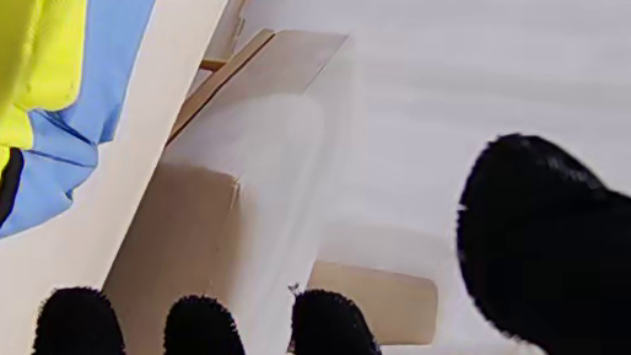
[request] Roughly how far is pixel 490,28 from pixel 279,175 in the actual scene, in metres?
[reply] Straight line: 0.320m.
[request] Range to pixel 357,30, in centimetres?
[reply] It's about 80.9cm away.
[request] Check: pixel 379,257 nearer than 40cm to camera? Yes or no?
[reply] no
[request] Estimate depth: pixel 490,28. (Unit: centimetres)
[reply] Roughly 79.5cm from the viewpoint.
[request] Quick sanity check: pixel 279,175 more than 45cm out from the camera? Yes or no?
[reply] yes
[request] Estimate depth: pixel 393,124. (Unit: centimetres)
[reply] Depth: 72.4cm.
